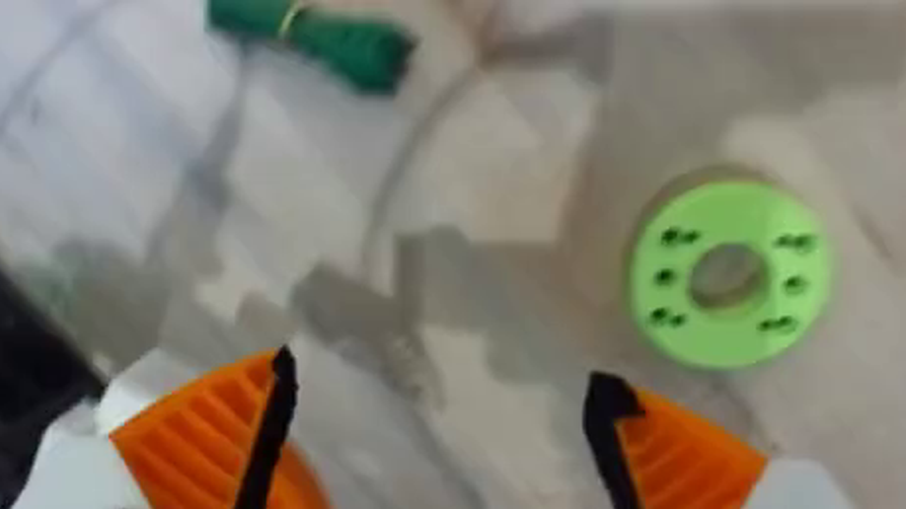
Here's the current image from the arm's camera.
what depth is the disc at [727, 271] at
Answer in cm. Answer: 35.0 cm
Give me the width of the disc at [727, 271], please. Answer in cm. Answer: 8.8 cm
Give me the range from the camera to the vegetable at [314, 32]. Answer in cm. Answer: 32.8 cm
